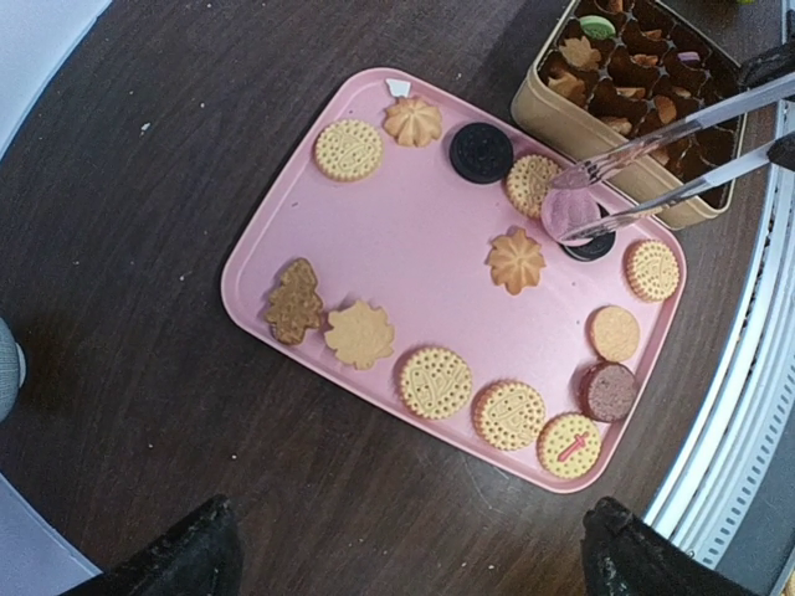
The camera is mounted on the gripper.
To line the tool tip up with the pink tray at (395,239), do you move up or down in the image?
Up
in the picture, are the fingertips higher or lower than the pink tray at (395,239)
Lower
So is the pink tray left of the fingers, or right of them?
Left
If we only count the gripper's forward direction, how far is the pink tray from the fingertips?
About 21.5 cm
